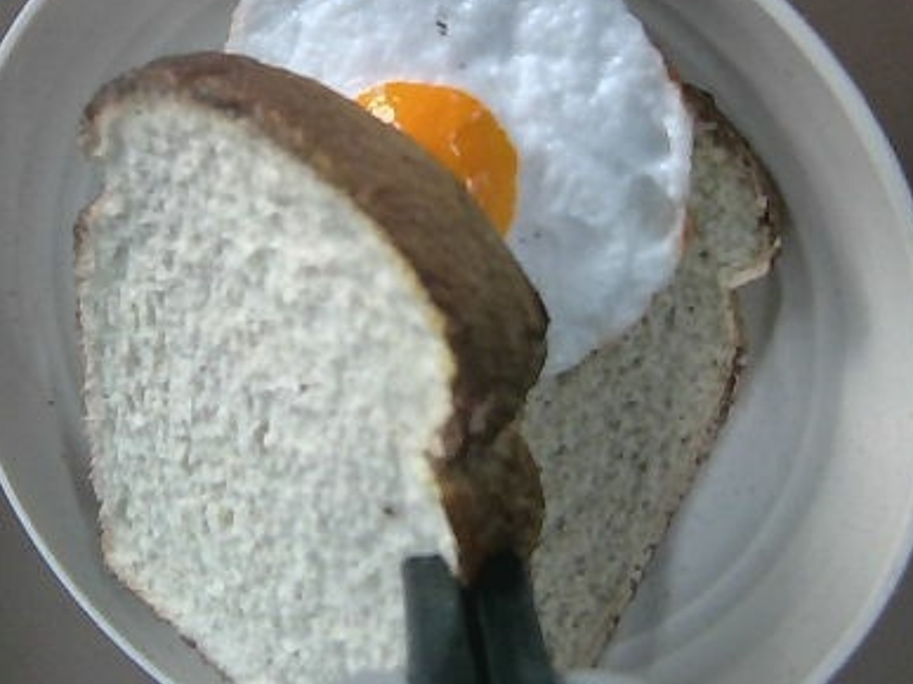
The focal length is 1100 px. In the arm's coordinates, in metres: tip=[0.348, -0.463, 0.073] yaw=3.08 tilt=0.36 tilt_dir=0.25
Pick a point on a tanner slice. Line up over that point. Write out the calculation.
Tanner slice: pixel (659, 421)
Going straight down, the gripper lands at: (544, 462)
Error right in the picture ≈ 0.021 m
Error up in the picture ≈ 0.011 m
Picture right, in the arm's axes = (cos(yaw), sin(yaw)) = (cos(3.08), sin(3.08)) = (-0.998, 0.062)
Picture up, in the arm's axes = (-sin(yaw), cos(yaw)) = (-0.062, -0.998)
Move = error right * picture right + error up * picture up = 0.021 * (-0.998, 0.062) + 0.011 * (-0.062, -0.998) = (-0.022, -0.010) m
Target = tip + move = (0.348, -0.463) + (-0.022, -0.010) = (0.326, -0.473) m
Distance to move = sqrt((-0.022)^2 + (-0.010)^2) = 0.024 m
Lined up to begin with (within 0.02 m)? 0.024 >= 0.02, so no
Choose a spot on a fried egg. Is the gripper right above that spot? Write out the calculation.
Fried egg: pixel (494, 126)
Going straight down, the gripper lands at: (544, 462)
Error right in the picture ≈ -0.006 m
Error up in the picture ≈ 0.067 m
Picture right, in the arm's axes = (cos(yaw), sin(yaw)) = (cos(3.08), sin(3.08)) = (-0.998, 0.062)
Picture up, in the arm's axes = (-sin(yaw), cos(yaw)) = (-0.062, -0.998)
Move = error right * picture right + error up * picture up = -0.006 * (-0.998, 0.062) + 0.067 * (-0.062, -0.998) = (0.002, -0.067) m
Target = tip + move = (0.348, -0.463) + (0.002, -0.067) = (0.350, -0.530) m
Distance to move = sqrt(0.002^2 + (-0.067)^2) = 0.067 m
Lined up (within 0.02 m)? 0.067 >= 0.02, so no
